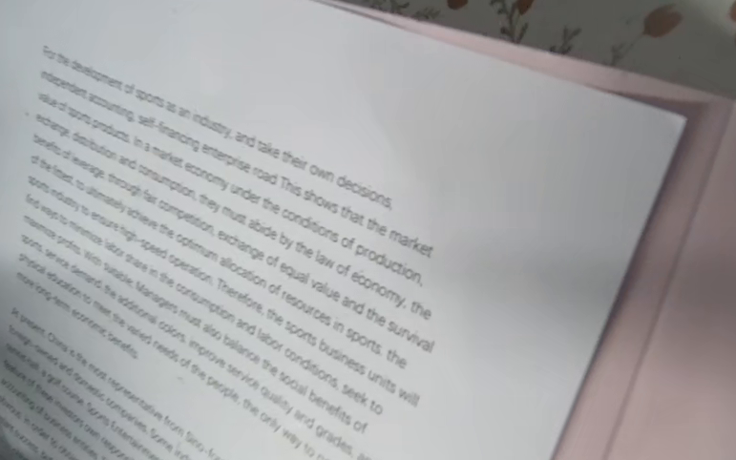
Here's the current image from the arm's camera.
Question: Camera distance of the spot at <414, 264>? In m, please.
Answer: 0.150 m

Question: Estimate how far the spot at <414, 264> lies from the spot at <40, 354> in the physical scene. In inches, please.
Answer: 5.4 in

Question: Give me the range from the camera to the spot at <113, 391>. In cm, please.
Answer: 19.8 cm

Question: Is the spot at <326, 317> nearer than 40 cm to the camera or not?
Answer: Yes

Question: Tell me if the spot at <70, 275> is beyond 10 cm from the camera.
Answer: Yes

